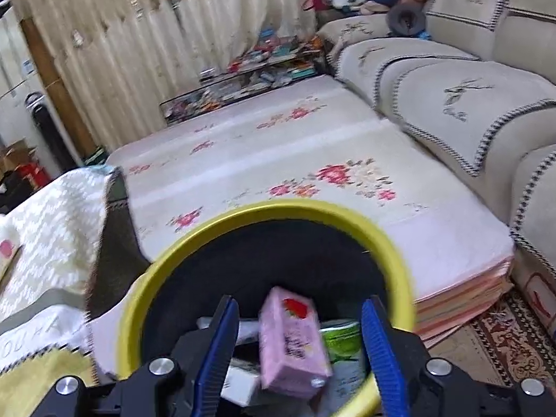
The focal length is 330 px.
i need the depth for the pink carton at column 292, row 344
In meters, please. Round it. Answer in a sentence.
The pink carton at column 292, row 344 appears at a camera distance of 0.28 meters.
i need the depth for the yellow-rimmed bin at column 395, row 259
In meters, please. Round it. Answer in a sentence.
The yellow-rimmed bin at column 395, row 259 appears at a camera distance of 0.22 meters.
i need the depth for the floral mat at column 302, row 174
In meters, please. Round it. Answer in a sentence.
The floral mat at column 302, row 174 appears at a camera distance of 1.23 meters.
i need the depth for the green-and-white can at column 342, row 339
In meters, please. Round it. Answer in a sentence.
The green-and-white can at column 342, row 339 appears at a camera distance of 0.32 meters.
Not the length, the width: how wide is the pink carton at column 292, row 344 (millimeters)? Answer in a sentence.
To fit around the pink carton at column 292, row 344, the fingers should spread 62 millimeters.
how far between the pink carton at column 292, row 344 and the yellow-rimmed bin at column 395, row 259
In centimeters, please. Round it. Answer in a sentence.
The distance separating the pink carton at column 292, row 344 and the yellow-rimmed bin at column 395, row 259 is roughly 13 centimeters.
